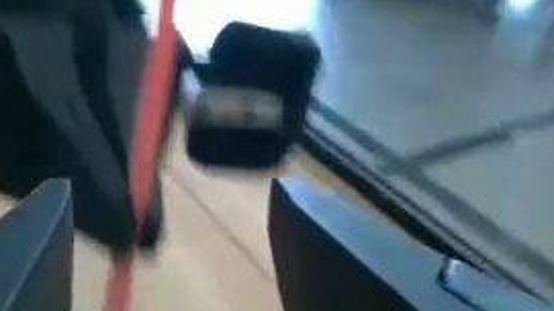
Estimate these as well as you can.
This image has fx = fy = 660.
The red utensil at (148,146) sits 0.5 feet from the camera.
The point at (295,5) sits 11.1 feet from the camera.
The point at (393,17) sits 11.0 feet from the camera.
The point at (289,15) sits 10.7 feet from the camera.
